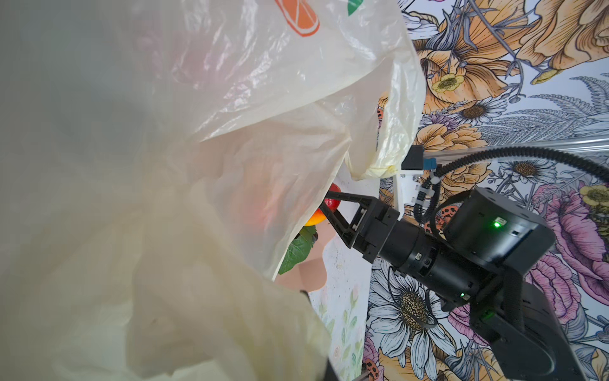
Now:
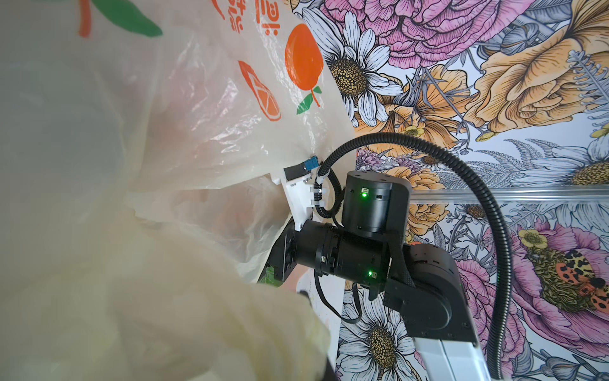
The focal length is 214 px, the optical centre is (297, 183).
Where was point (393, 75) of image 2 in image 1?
[426, 11]
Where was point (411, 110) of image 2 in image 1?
[448, 54]
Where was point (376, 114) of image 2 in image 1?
hidden
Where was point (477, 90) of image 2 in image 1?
[538, 16]
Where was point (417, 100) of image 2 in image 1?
[457, 40]
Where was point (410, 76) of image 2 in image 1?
[448, 10]
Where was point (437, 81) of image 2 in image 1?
[484, 11]
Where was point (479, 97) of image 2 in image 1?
[540, 25]
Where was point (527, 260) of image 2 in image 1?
[589, 221]
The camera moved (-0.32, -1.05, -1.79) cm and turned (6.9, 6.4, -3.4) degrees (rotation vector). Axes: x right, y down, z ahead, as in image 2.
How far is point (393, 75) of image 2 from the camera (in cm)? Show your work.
In image 1: (426, 11)
Lens distortion: small, but non-square pixels can throw off triangulation
Estimated depth ≈ 49.8 cm
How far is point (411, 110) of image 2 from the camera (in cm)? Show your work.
In image 1: (448, 54)
Lens distortion: small, but non-square pixels can throw off triangulation
Estimated depth ≈ 56.6 cm
